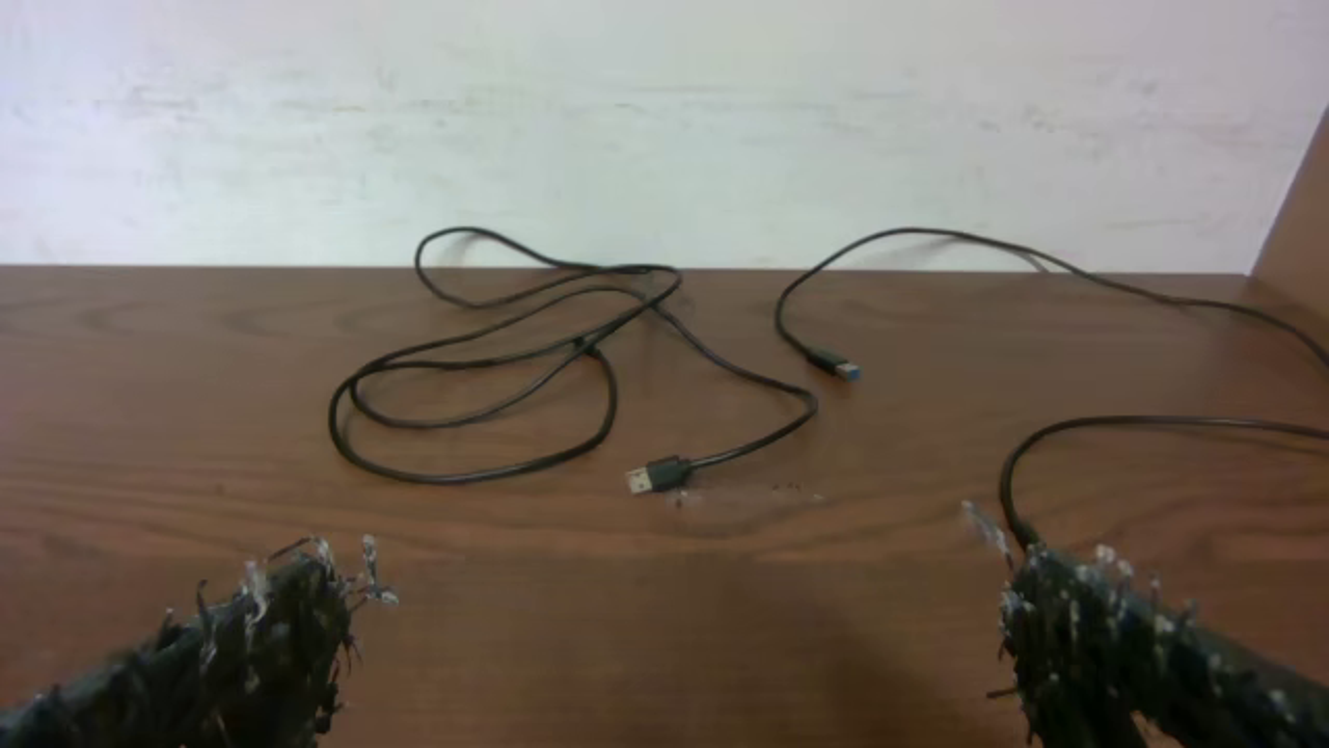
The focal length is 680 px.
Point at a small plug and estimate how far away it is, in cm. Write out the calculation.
Position in the image: (661, 476)
Opposite edges: (628, 482), (691, 469)
Size in the image = sqrt((691 - 628)^2 + (482 - 469)^2) = 64 px
Physical size: about 3.5 cm
Distance from the camera = focal length * physical size / size in the image = 680 * 3.5 / 64 = 37.2 cm
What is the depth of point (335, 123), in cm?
54.6
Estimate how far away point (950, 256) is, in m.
0.61
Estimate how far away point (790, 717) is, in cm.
25.5
